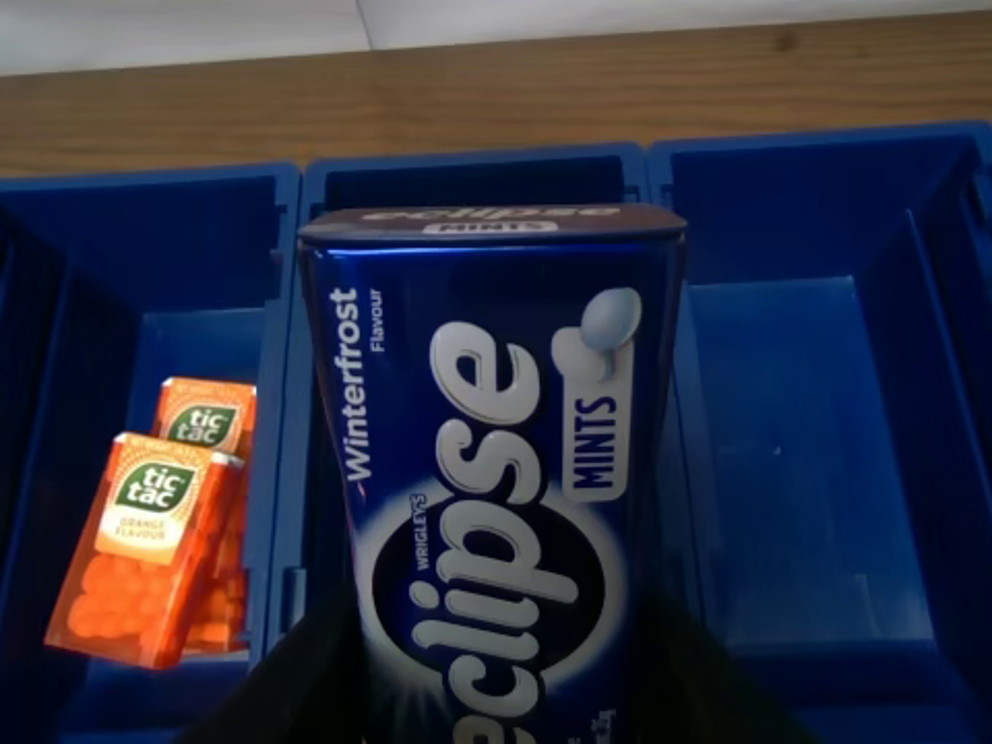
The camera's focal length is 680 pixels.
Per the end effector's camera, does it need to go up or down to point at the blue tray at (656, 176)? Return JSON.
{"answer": "up"}
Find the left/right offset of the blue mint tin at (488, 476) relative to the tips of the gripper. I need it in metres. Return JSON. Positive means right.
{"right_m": -0.003}
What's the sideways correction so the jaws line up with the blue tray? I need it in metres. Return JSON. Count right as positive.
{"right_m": 0.037}
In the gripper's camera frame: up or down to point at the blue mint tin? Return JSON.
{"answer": "up"}
